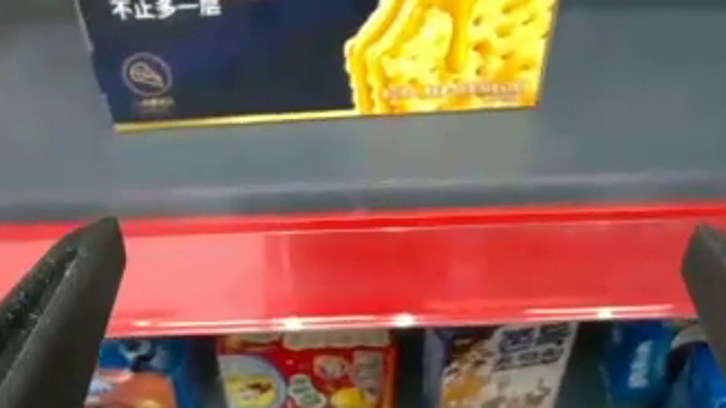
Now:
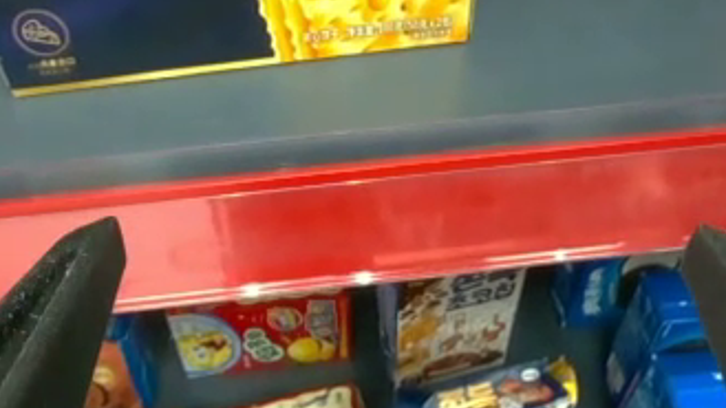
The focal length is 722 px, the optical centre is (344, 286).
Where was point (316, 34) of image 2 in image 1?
[395, 91]
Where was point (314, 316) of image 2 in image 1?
[360, 367]
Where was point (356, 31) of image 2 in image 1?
[432, 91]
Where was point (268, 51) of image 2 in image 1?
[349, 104]
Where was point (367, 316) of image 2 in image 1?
[413, 373]
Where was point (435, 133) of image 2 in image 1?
[500, 188]
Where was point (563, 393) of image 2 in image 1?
out of view
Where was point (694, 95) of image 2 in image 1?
out of view
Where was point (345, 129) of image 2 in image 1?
[416, 178]
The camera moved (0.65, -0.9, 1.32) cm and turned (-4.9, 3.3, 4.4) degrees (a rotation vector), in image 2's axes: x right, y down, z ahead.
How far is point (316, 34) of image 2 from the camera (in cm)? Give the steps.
Match in image 1: (395, 91)
Lens distortion: small
Without the rotation = (395, 91) rotated by (4.9, -3.3, -4.4) degrees = (336, 22)
Parallax in x = 336 - 316 = 20 px
Pixels from centre = 336 - 344 = -8 px
Depth = (focal length * move right - pixels from centre * move ahead) / parallax = (722 * 0.65 - (-8) * 1.32) / 20 = (469.3 - (-10.56)) / 20 = 479.86 / 20 = 24.0 cm
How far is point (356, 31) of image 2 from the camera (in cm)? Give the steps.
Match in image 1: (432, 91)
Lens distortion: small
Without the rotation = (432, 91) rotated by (4.9, -3.3, -4.4) degrees = (374, 19)
Parallax in x = 374 - 356 = 18 px
Pixels from centre = 374 - 344 = 30 px
Depth = (focal length * move right - pixels from centre * move ahead) / parallax = (722 * 0.65 - 30 * 1.32) / 18 = (469.3 - 39.6) / 18 = 429.7 / 18 = 23.9 cm
